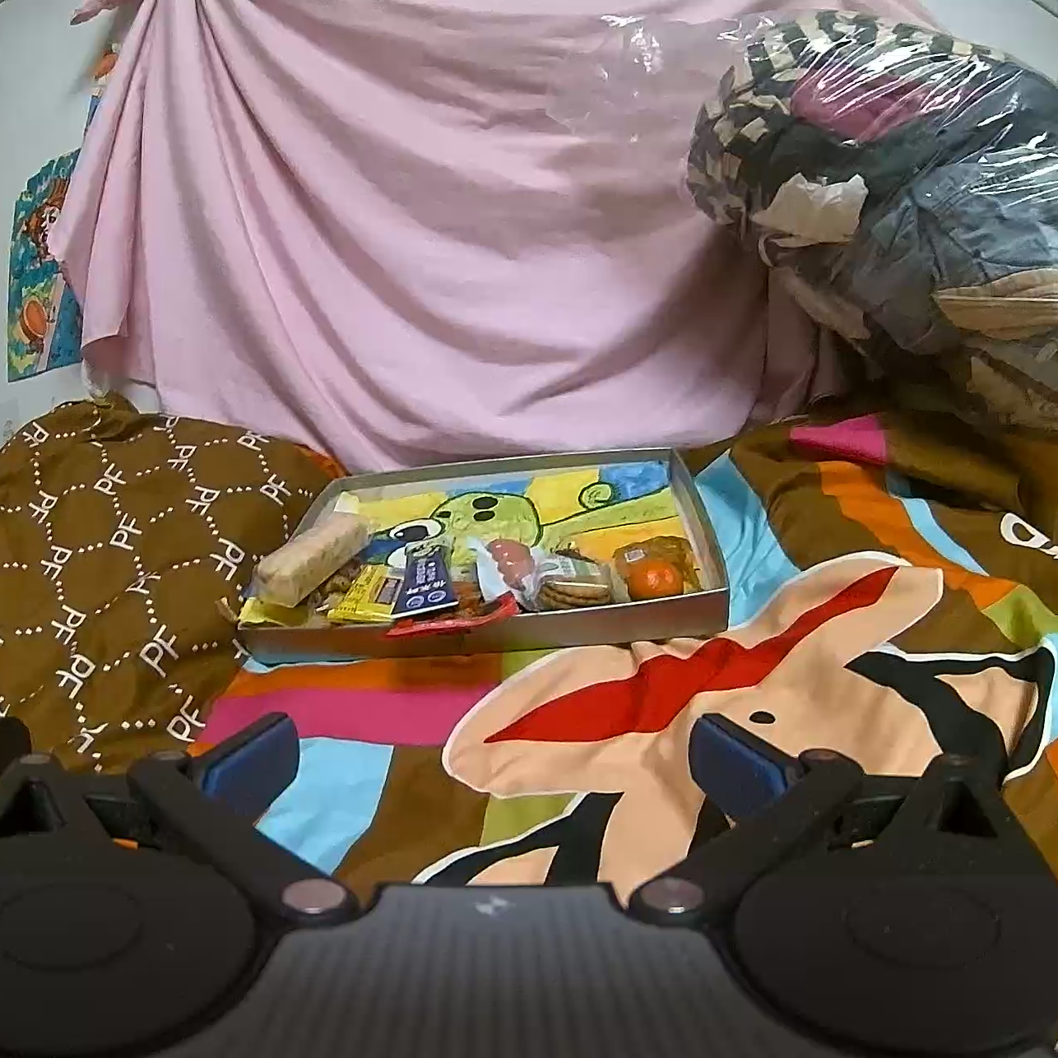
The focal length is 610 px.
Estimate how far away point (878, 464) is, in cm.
44.4
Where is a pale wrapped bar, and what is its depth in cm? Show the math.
Location: (313, 556)
Opposite edges: (293, 537), (328, 578)
Size in the image = √((328 - 293)² + (578 - 537)²) = 54 px
Actual size ≈ 4.2 cm
Distance from the camera = focal length × actual size / size in the image = 610 × 4.2 / 54 = 47.4 cm
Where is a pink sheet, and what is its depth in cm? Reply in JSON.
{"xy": [449, 248], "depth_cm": 63.9}
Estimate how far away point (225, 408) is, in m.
0.661
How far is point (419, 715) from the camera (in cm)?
37.5
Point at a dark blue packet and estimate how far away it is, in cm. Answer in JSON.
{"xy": [426, 587], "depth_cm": 42.0}
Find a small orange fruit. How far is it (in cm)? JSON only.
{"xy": [656, 581], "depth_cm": 37.6}
